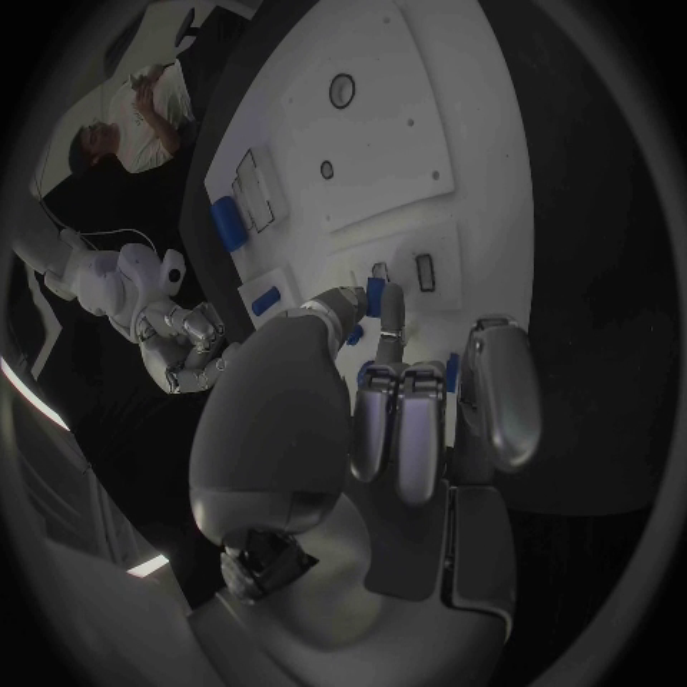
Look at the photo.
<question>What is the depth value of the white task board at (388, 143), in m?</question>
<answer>about 0.096 m</answer>
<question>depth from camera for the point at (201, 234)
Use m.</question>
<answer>about 0.330 m</answer>
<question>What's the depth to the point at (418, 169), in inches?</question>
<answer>about 3.8 in</answer>
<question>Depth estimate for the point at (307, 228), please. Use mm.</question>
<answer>about 175 mm</answer>
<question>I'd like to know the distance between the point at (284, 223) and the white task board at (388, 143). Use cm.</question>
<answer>about 13.1 cm</answer>
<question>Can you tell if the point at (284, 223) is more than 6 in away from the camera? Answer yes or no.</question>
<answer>yes</answer>
